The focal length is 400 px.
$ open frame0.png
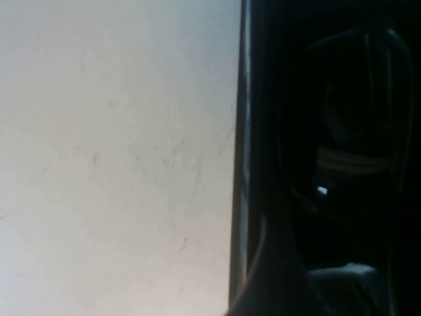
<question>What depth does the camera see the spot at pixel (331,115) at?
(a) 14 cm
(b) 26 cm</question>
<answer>(a)</answer>
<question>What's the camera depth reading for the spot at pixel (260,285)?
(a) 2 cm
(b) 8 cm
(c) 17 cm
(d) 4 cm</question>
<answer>(b)</answer>
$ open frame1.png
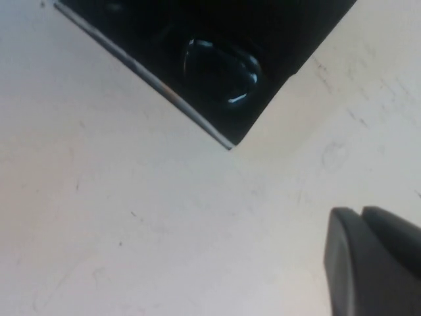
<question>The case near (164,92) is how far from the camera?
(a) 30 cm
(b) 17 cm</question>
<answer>(a)</answer>
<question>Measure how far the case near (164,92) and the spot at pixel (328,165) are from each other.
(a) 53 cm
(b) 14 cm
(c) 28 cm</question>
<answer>(b)</answer>
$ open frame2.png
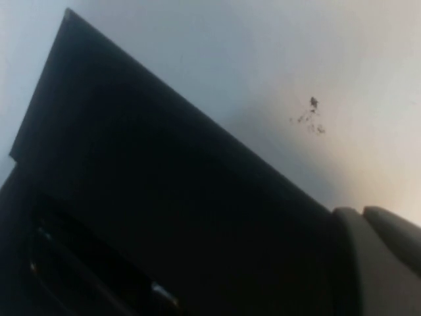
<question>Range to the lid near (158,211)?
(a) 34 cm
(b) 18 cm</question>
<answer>(b)</answer>
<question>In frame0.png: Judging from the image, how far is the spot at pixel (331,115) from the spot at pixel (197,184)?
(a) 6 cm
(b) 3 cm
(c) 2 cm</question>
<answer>(a)</answer>
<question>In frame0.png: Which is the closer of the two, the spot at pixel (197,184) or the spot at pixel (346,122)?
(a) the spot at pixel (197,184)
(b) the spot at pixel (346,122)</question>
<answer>(b)</answer>
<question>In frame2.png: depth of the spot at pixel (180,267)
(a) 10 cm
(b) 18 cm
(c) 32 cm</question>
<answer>(b)</answer>
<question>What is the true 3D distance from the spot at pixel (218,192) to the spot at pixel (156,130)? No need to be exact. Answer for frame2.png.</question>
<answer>4 cm</answer>
